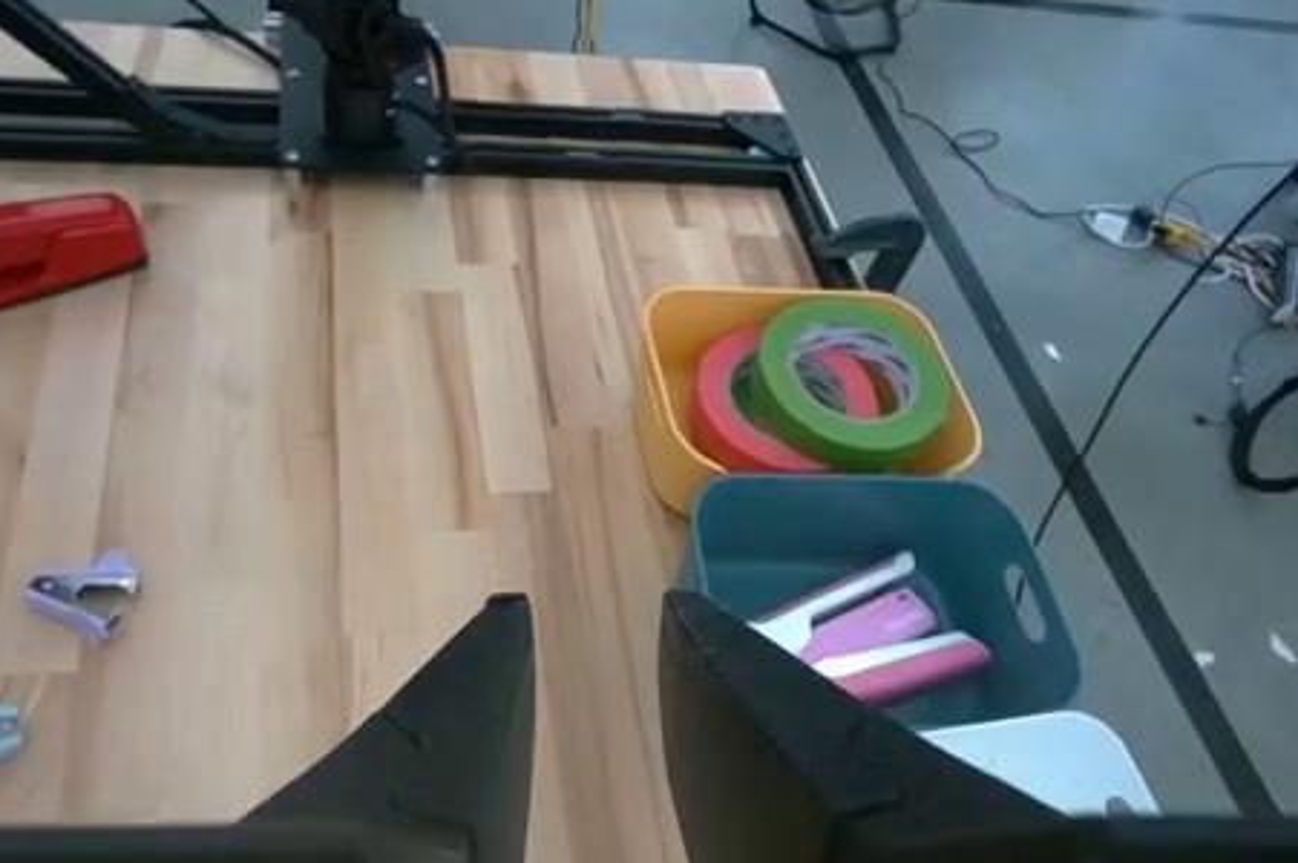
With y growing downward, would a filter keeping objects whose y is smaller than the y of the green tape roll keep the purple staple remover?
no

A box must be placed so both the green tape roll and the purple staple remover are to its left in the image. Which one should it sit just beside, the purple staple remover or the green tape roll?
the green tape roll

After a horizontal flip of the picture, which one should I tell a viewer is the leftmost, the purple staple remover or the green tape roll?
the green tape roll

